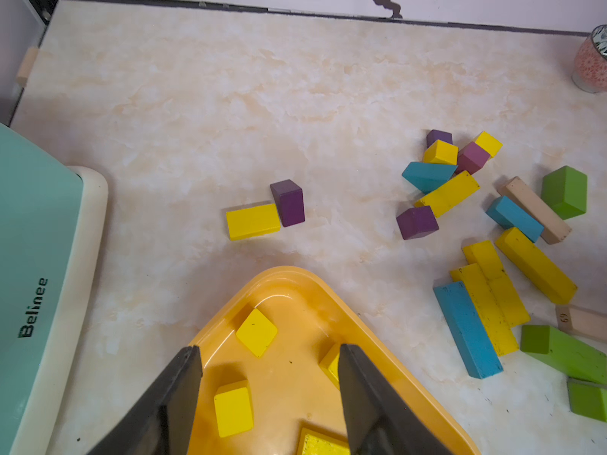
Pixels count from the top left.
the orange-yellow tray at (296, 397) left/right of gripper: right
the yellow building block at (250, 222) lateral side vs the fingertips: left
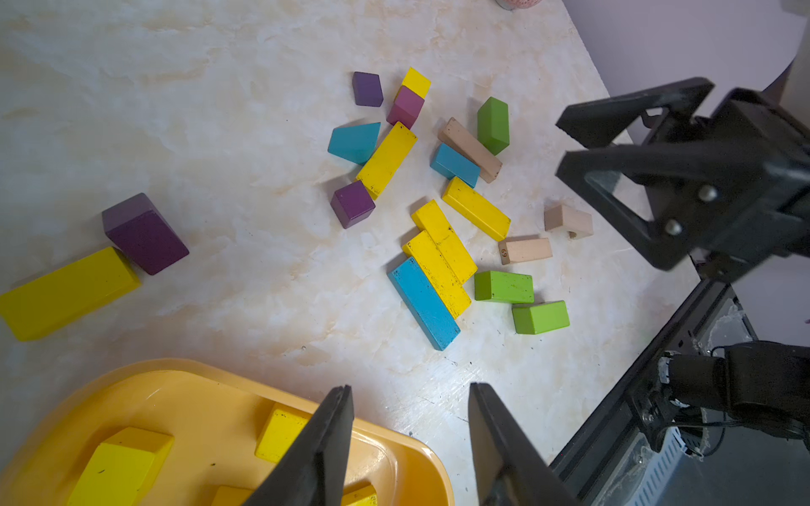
the yellow cube at (125, 464) left/right of gripper: left
the dark purple block at (367, 87) lateral side vs the fingertips: left
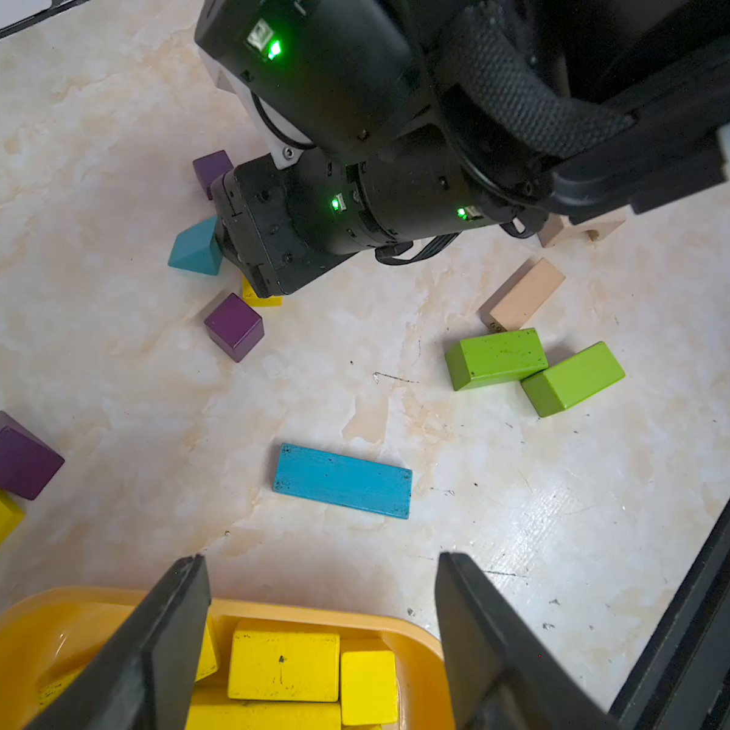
the purple block at (11, 460) left/right of gripper: left
the teal block at (194, 254) lateral side vs the fingertips: left
